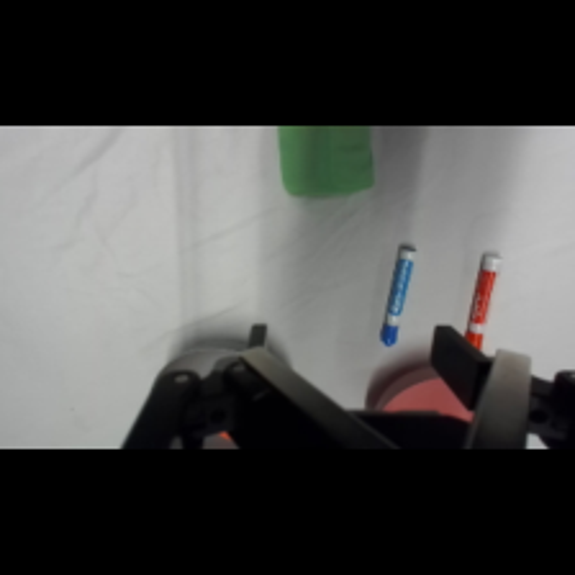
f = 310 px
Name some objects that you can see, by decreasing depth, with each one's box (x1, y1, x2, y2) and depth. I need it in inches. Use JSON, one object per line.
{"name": "blue marker", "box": [380, 246, 416, 347], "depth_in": 14.5}
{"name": "red marker", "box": [465, 254, 503, 349], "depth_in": 14.4}
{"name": "green cloth", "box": [280, 126, 375, 198], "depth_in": 12.9}

